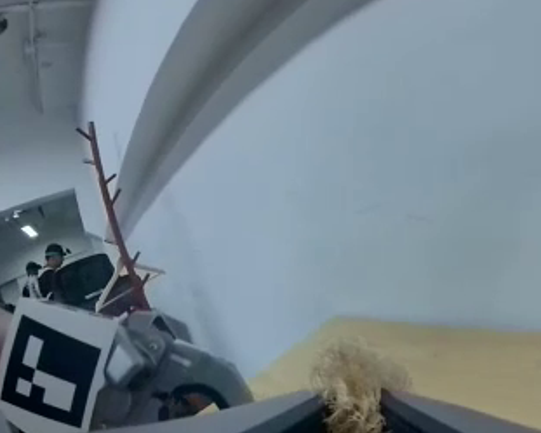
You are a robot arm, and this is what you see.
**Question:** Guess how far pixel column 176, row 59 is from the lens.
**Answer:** 66.2 centimeters

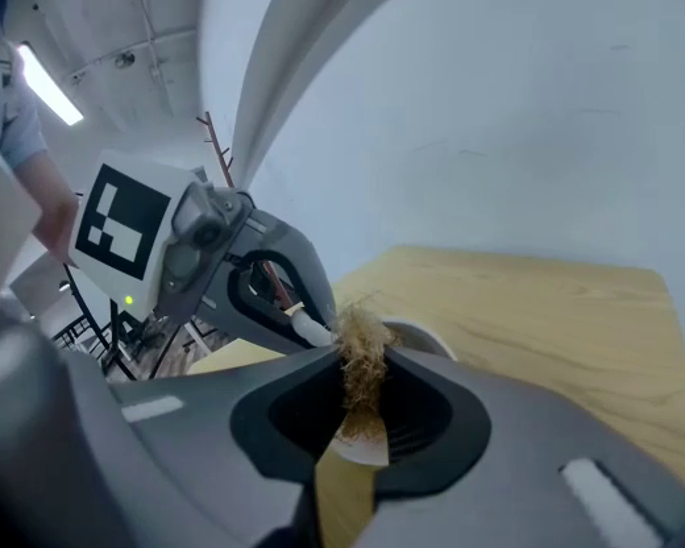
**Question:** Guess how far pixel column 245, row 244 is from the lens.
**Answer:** 15.2 centimeters

